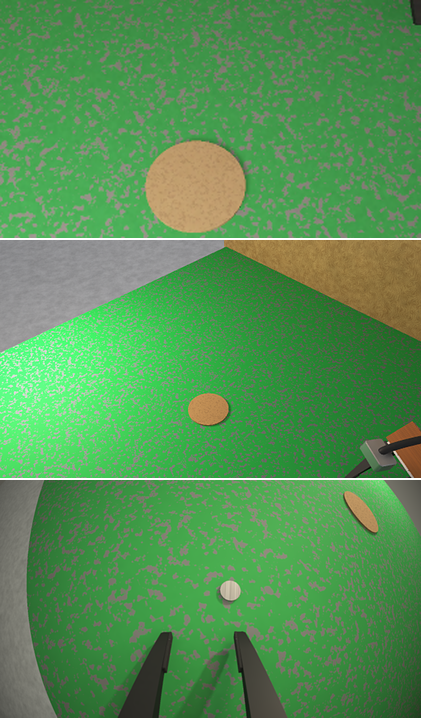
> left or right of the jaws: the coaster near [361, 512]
To center on the coaster near [361, 512], the arm must translate right.
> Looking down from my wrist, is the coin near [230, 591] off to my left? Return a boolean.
false
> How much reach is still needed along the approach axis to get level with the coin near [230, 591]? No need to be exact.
Along the tool axis, the coin near [230, 591] sits beyond the tool tip by 33 millimeters.
